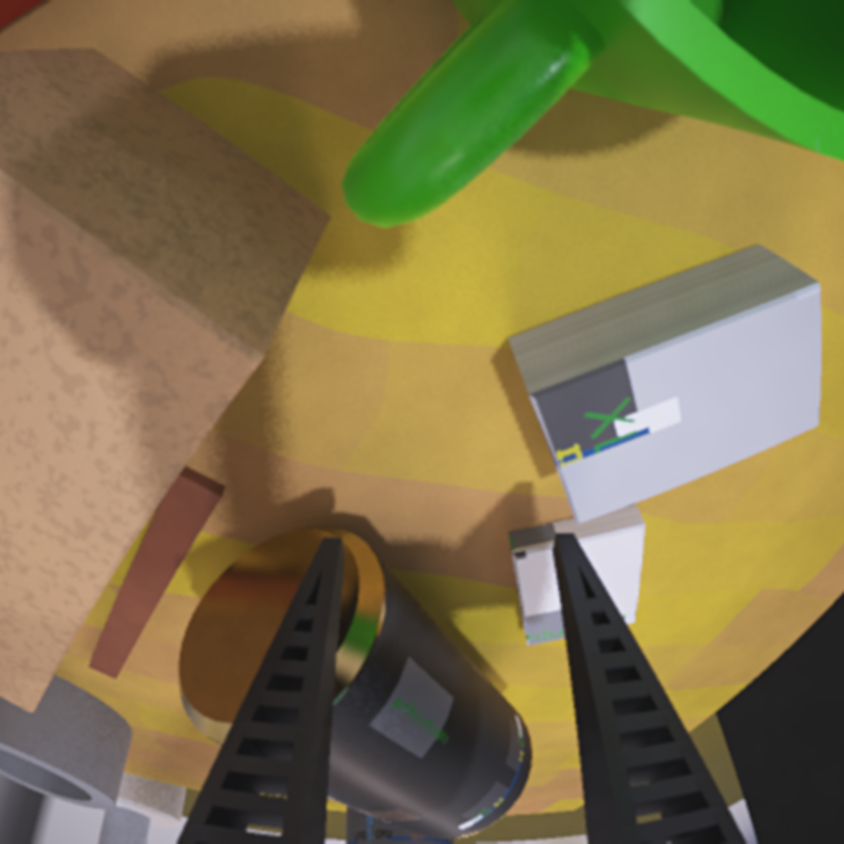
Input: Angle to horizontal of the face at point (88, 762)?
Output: 90 deg
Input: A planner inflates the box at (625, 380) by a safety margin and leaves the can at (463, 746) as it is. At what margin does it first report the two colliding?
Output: 4.6 cm
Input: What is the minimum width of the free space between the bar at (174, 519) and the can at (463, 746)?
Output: 1.3 cm
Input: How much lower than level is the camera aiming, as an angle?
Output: 55 deg
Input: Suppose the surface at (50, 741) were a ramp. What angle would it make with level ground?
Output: 90 deg
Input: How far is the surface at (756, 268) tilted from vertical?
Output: 0 deg
